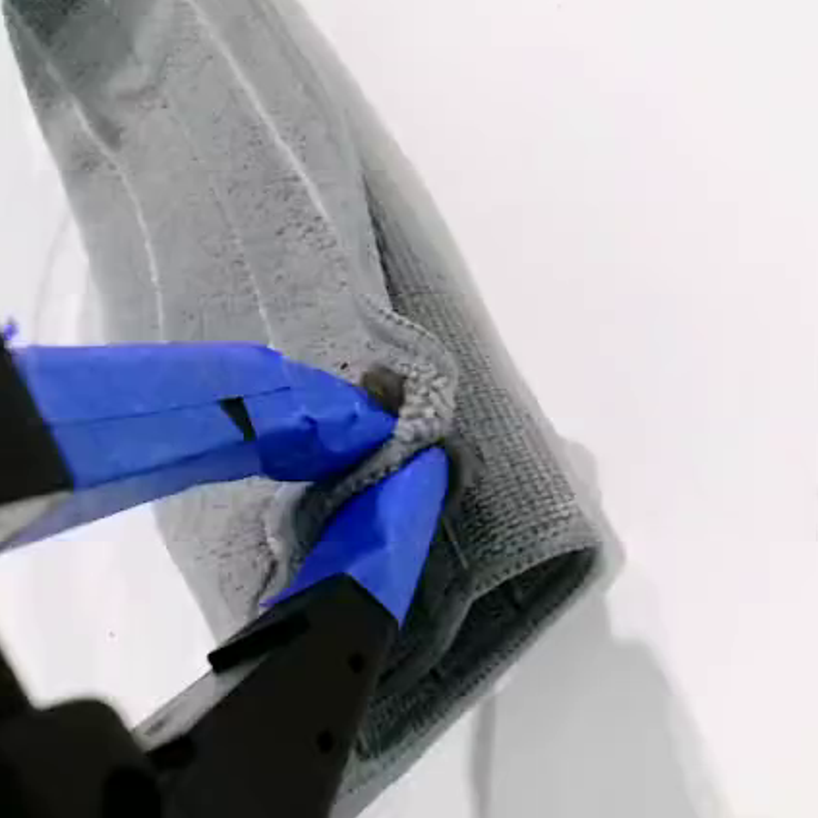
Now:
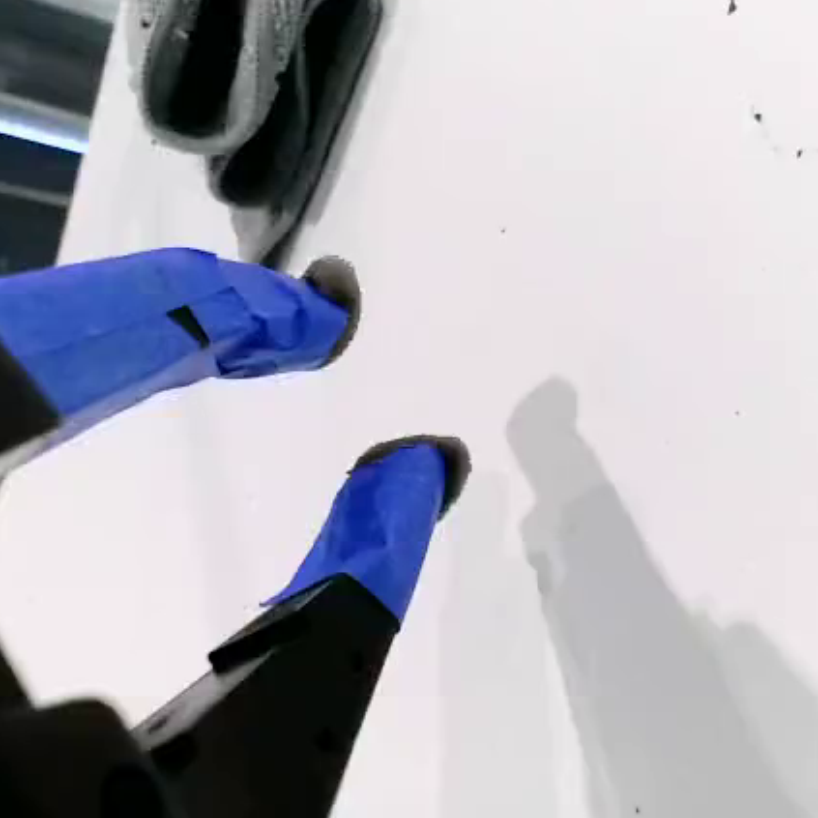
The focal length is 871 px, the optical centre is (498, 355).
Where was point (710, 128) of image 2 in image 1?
[784, 659]
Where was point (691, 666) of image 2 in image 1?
out of view
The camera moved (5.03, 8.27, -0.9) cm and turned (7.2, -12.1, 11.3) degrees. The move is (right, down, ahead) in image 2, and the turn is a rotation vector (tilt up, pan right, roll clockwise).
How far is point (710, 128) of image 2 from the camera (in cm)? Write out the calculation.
Same point in image 1: (784, 659)
Lens distortion: small
With the camera's turn undone = (784, 659) rotated by (-7.2, 12.1, -11.3) degrees = (1107, 736)
Parallax in y = 736 - 128 = 608 px
Pixels from centre = 736 - 355 = 381 px
Depth = (focal length * move down - pixels from centre * move ahead) / parallax = (871 * 8.27 - 381 * (-0.9)) / 608 = (7203.17 - (-342.9)) / 608 = 7546.07 / 608 = 12.4 cm
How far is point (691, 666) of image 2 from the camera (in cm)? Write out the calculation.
Same point in image 1: out of view, so can't triangulate
Estimated depth: about 11.6 cm
